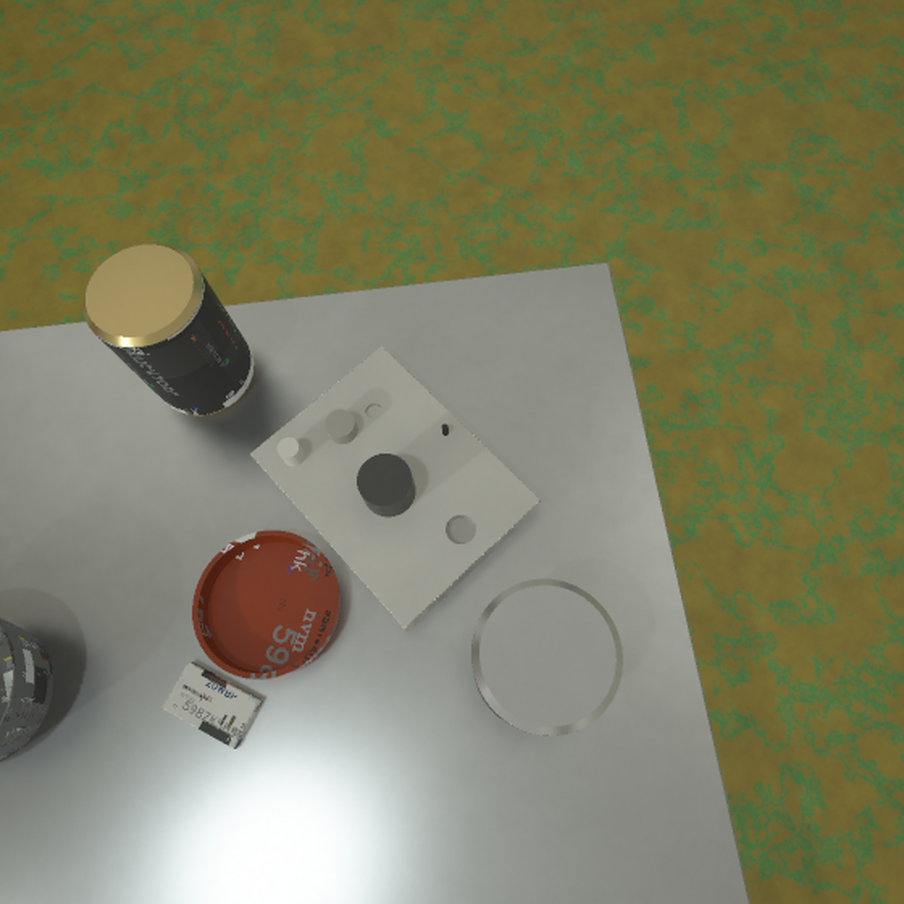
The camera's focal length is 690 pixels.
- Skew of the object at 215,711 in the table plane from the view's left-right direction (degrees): 26
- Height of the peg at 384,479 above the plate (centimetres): 3
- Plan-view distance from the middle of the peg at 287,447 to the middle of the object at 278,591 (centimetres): 10
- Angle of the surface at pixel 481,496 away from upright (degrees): 90
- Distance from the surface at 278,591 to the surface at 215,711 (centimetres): 8
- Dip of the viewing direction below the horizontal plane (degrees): 69
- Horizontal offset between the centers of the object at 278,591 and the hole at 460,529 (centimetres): 13
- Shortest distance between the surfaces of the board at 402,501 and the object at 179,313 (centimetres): 5
